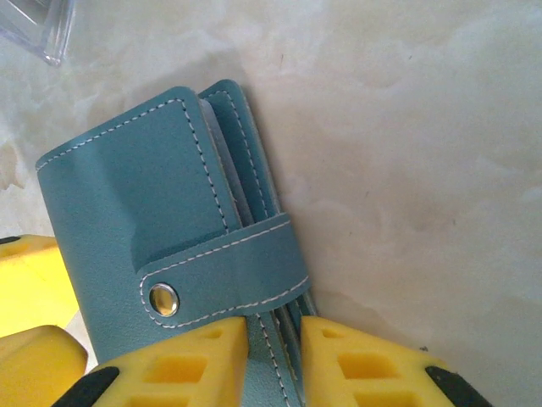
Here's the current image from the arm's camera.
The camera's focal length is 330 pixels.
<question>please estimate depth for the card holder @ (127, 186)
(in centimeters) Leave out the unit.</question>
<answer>9.4</answer>
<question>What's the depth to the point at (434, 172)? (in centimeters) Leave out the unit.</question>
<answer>7.4</answer>
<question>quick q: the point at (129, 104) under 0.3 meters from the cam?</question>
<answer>Yep</answer>
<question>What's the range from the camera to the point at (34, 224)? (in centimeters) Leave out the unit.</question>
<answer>18.9</answer>
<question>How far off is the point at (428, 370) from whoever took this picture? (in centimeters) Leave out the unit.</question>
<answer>6.2</answer>
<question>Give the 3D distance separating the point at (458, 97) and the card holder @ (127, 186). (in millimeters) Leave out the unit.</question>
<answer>86</answer>
